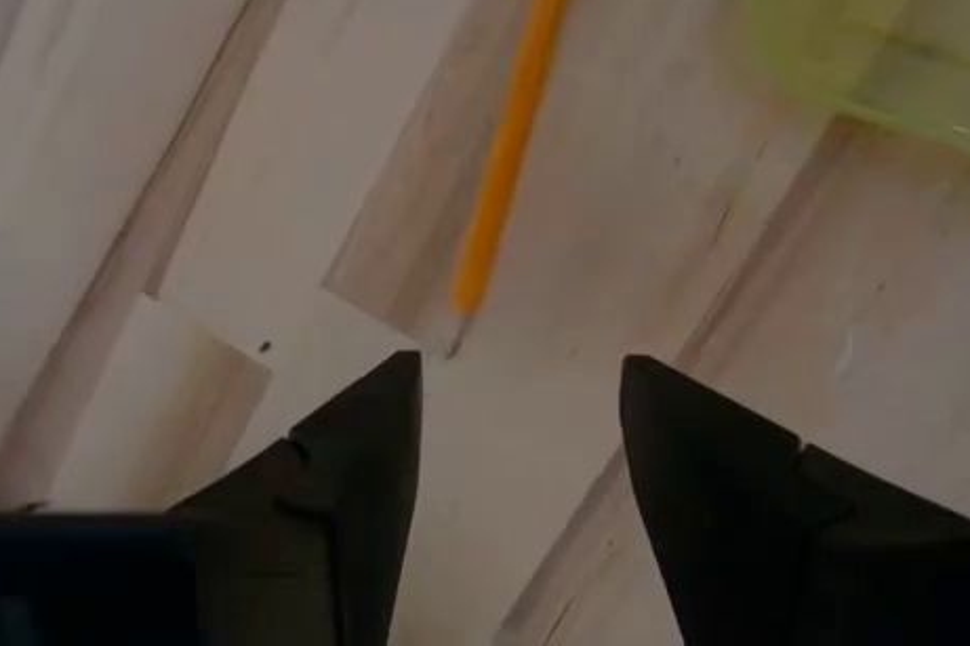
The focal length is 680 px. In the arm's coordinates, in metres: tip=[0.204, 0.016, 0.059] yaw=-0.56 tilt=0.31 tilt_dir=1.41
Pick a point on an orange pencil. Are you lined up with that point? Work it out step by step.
Orange pencil: pixel (472, 289)
Going straight down, the gripper lands at: (542, 328)
Gap right in the image: about -0.019 m
Gap up in the image: about 0.011 m
Image right, in the arm's axes = (cos(yaw), sin(yaw)) = (cos(-0.56), sin(-0.56)) = (0.847, -0.531)
Image up, in the arm's axes = (-sin(yaw), cos(yaw)) = (0.531, 0.847)
Move = gap right * image right + gap up * image up = -0.019 * (0.847, -0.531) + 0.011 * (0.531, 0.847) = (-0.010, 0.019) m
New position = tip + move = (0.204, 0.016) + (-0.010, 0.019) = (0.194, 0.035) m
Distance to move = sqrt((-0.010)^2 + 0.019^2) = 0.021 m
Lined up (within 0.02 m)? 0.021 >= 0.02, so no
